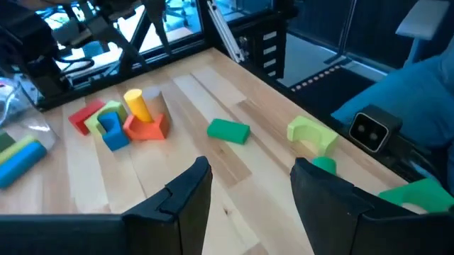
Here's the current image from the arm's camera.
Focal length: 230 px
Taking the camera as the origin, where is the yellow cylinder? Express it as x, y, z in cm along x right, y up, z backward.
(-14.9, 5.2, -35.3)
